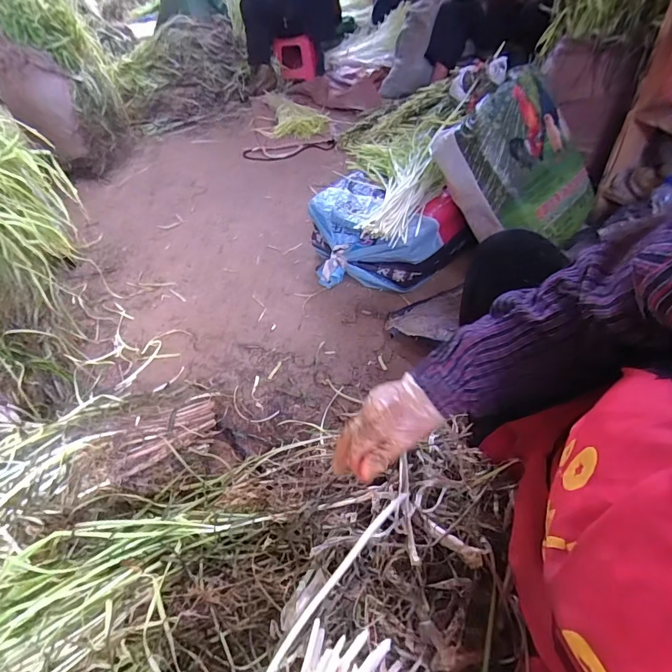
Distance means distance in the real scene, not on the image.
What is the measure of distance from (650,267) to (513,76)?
45.29 inches

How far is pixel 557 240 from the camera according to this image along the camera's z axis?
1058mm

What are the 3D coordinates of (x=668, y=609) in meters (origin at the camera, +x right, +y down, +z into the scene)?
(0.138, 0.113, 0.175)

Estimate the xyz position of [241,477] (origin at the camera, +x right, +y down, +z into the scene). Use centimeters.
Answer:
(-16.5, 24.7, 73.3)

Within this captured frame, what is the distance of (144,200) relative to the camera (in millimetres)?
1596

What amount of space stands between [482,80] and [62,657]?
4.705 feet

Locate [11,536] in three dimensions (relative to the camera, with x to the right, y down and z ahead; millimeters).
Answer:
(-511, 315, 665)

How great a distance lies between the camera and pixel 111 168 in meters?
1.748

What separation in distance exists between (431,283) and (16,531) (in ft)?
3.416

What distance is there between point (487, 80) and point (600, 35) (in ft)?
1.994

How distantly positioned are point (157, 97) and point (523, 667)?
2.481 m

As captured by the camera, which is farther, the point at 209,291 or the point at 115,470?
the point at 209,291

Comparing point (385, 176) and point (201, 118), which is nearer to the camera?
point (385, 176)

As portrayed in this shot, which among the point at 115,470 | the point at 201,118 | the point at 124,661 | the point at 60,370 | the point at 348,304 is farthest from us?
the point at 201,118

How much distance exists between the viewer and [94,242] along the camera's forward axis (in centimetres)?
138.5

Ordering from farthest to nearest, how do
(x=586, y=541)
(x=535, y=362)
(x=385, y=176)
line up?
(x=385, y=176) → (x=535, y=362) → (x=586, y=541)

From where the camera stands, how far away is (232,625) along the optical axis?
1.673 ft

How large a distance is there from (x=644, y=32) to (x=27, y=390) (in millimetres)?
1955

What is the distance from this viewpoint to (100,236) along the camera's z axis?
4.611 ft

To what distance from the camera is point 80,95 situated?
1626 millimetres

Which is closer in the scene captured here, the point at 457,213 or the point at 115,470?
the point at 115,470

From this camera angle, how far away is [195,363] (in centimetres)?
97.6

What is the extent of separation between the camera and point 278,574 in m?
0.545
